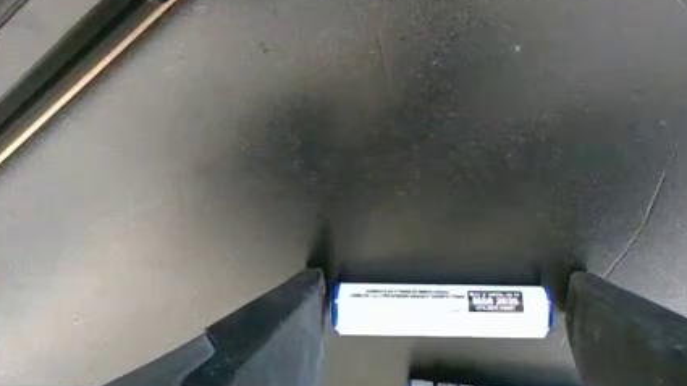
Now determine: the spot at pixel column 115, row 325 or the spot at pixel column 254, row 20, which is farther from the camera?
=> The spot at pixel column 115, row 325
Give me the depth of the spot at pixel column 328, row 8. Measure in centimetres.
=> 9.7 cm
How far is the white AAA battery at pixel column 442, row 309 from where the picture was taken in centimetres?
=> 10.9 cm
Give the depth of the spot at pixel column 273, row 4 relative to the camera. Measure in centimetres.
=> 9.9 cm
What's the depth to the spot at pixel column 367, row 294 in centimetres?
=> 11.1 cm
